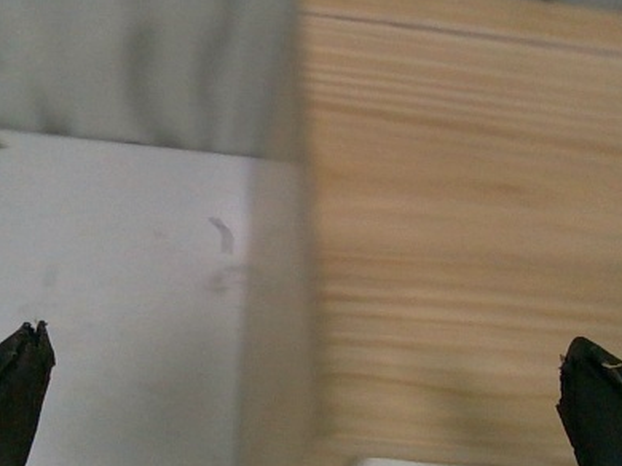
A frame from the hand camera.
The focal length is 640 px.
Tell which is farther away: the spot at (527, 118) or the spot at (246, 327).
Measured from the camera, the farther of the spot at (527, 118) and the spot at (246, 327) is the spot at (246, 327).
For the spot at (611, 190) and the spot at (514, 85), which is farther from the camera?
Between the spot at (611, 190) and the spot at (514, 85), the object deeper in the scene is the spot at (514, 85).
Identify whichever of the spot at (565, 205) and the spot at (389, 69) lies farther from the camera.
Comparing how far the spot at (565, 205) and the spot at (389, 69) are from the camera, the farther is the spot at (389, 69).
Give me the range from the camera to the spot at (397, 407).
The range from the camera to the spot at (397, 407) is 17.1 cm.
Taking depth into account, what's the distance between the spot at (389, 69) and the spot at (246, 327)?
As the crow flies, the spot at (389, 69) to the spot at (246, 327) is 19.1 cm.
